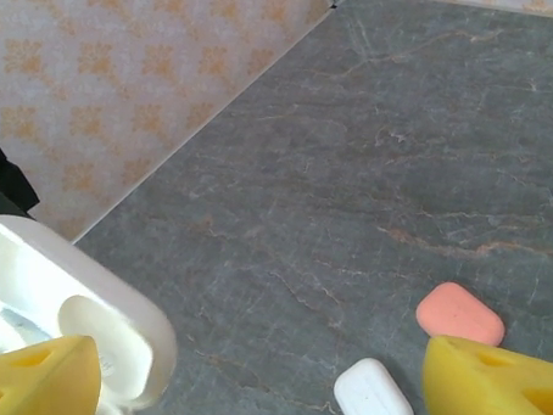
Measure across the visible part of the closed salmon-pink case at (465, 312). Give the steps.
True size ~ 5.7 cm
Endpoints: (418, 304), (499, 318)
Size in pixels = sqrt((499 - 418)**2 + (318 - 304)**2) = 82 px
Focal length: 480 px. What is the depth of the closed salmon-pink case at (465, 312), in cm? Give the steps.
Distance from the camera = focal length * true size / size in pixels = 480 * 5.7 / 82 = 33.4 cm
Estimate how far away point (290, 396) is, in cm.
39.2
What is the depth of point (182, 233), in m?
0.592
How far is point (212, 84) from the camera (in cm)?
80.4
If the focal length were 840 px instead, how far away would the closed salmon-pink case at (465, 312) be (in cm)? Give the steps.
Distance from the camera = focal length * true size / size in pixels = 840 * 5.7 / 82 = 58.4 cm
